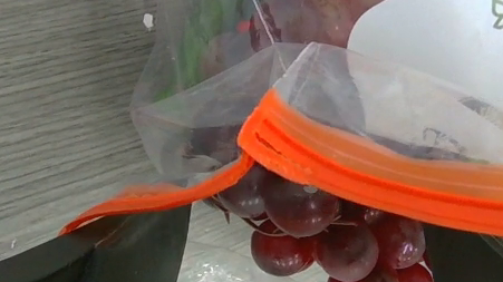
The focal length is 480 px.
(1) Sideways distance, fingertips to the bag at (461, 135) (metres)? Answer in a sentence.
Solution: Measured sideways from the fingers, the position of the bag at (461, 135) is 0.032 metres to the right.
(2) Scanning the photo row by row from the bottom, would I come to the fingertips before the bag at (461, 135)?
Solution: Yes.
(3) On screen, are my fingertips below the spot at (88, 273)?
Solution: No.
